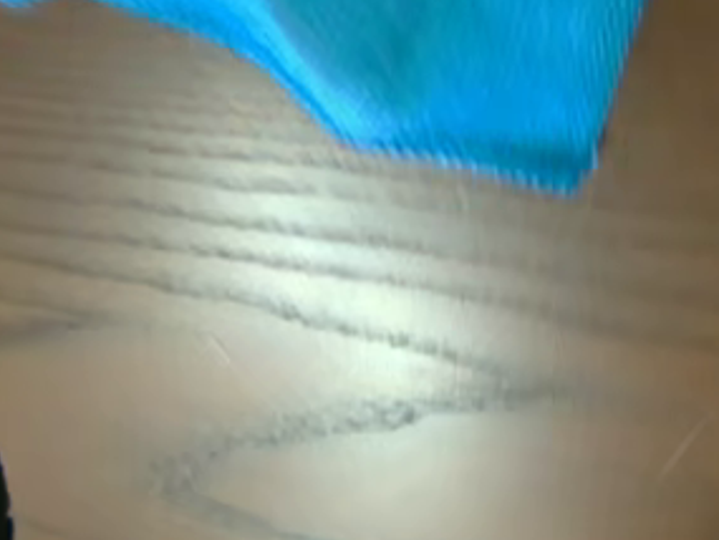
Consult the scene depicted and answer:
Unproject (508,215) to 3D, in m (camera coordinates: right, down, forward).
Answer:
(0.029, -0.011, 0.159)

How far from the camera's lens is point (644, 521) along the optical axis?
0.183 metres

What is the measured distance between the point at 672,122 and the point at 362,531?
12.3 cm

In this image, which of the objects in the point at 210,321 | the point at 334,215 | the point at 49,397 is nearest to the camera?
the point at 334,215

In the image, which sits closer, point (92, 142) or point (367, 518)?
point (92, 142)

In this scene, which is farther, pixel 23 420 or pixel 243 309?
pixel 23 420

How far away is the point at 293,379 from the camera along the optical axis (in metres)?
0.190

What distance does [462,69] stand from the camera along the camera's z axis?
14.2 centimetres

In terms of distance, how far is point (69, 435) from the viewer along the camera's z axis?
21.6cm

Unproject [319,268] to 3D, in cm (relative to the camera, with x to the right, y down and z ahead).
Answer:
(-0.8, -0.1, 17.5)

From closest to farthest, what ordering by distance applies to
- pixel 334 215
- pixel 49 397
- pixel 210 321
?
pixel 334 215 < pixel 210 321 < pixel 49 397

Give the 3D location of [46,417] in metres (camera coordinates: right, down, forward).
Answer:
(-0.080, 0.038, 0.216)

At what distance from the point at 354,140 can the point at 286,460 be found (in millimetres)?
88

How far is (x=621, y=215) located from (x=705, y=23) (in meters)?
0.038

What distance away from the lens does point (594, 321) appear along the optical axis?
165 millimetres

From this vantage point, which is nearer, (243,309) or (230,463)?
(243,309)

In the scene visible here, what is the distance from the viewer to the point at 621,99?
14.4cm

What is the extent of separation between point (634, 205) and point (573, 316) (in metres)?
0.027

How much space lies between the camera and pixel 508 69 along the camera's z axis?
142 mm

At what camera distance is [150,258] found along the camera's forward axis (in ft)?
0.607

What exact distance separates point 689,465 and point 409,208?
0.081 meters

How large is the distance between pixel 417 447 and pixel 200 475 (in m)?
0.058

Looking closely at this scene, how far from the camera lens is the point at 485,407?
180 mm
